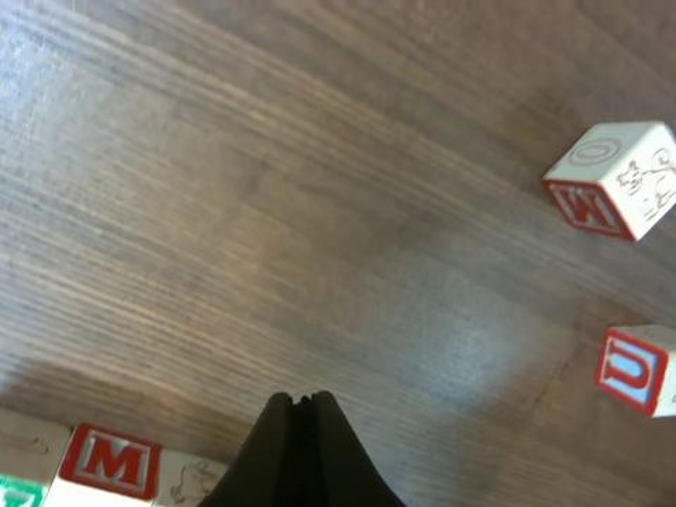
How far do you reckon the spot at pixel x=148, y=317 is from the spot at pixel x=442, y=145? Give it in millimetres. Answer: 124
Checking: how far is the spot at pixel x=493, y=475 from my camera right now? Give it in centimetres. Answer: 22.1
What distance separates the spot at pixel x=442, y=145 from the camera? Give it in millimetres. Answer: 174
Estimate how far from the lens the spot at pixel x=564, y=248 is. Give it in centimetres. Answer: 20.2
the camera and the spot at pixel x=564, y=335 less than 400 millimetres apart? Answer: Yep
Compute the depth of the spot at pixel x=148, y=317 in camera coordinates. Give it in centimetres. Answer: 15.5
